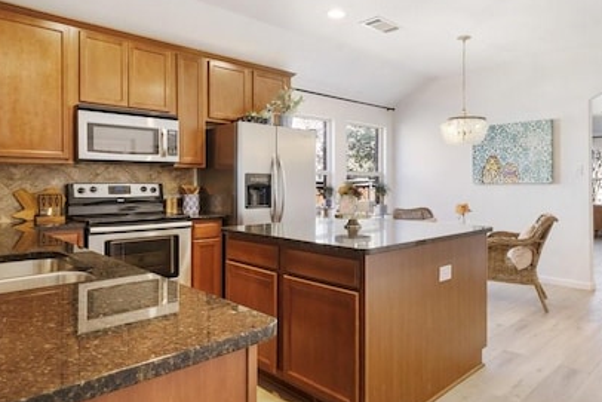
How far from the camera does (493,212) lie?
5551 millimetres

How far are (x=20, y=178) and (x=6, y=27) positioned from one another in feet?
3.64

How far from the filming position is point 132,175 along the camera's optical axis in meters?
4.22

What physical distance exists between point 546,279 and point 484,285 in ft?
8.80

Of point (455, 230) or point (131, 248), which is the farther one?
point (131, 248)

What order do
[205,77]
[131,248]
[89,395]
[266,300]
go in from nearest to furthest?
1. [89,395]
2. [266,300]
3. [131,248]
4. [205,77]

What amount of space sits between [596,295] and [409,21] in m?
3.44

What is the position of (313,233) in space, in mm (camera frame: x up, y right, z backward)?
(-187, 84, -2628)

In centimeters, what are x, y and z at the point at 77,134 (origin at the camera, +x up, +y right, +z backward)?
(52, -169, -361)

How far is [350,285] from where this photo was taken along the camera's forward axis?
7.05 feet

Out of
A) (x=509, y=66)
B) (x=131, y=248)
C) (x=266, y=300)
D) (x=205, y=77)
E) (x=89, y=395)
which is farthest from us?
(x=509, y=66)

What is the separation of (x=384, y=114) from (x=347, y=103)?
0.81 m

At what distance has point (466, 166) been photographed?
5850mm

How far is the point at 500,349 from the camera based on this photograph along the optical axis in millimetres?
3146

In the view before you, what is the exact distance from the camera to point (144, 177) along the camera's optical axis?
169 inches

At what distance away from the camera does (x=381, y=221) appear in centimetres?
337

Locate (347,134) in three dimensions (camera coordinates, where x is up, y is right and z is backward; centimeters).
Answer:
(95, 68, -622)

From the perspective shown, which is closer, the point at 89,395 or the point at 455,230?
the point at 89,395

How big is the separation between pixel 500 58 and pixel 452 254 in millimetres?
3501

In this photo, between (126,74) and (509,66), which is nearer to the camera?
(126,74)

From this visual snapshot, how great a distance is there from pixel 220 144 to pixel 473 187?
11.2 ft

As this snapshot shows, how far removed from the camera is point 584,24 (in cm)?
386

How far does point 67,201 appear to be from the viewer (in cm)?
385
